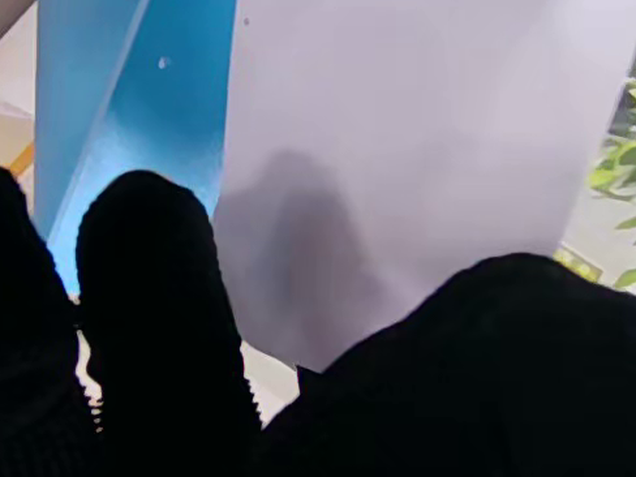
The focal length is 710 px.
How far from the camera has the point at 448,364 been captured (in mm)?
72

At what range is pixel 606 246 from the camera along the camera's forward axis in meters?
0.508

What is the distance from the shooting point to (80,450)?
3.09 inches

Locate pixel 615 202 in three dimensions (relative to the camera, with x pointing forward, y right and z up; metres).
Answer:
(0.520, 0.191, 0.021)

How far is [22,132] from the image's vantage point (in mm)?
443

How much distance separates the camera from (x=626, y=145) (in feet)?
1.763

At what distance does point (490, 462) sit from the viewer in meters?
0.070

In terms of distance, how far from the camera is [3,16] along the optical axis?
44.9cm

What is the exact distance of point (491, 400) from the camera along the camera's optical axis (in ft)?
0.227

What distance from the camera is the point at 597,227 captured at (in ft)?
1.675
